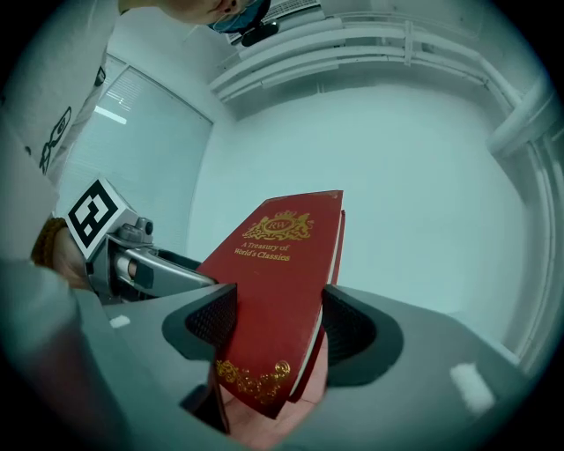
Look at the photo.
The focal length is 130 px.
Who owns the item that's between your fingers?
I can't tell that from the photo.
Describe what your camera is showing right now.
A gripper's dark-padded fingers are around a red hardcover with gold decoration in a pale room with pipes along the wall, while a person in a face mask is partly visible at the upper left.
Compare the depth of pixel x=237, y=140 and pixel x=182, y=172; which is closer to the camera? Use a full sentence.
In the depth comparison of pixel x=237, y=140 and pixel x=182, y=172, the closer one is pixel x=182, y=172.
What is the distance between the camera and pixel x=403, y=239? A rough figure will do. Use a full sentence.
Pixel x=403, y=239 has a depth from the camera of 685 mm.
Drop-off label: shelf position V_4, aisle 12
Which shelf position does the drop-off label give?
V_4
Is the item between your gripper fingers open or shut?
It looks mostly shut.
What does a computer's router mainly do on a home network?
It directs data between devices and the internet.
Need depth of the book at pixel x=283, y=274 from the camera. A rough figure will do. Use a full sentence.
Seen from the camera, the book at pixel x=283, y=274 lies at a depth of 104 mm.
